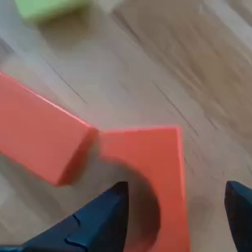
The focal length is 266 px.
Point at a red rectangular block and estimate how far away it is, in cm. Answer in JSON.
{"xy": [12, 130], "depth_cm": 10.8}
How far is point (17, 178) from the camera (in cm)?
11.9
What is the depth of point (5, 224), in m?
0.12
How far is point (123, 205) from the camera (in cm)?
9.2
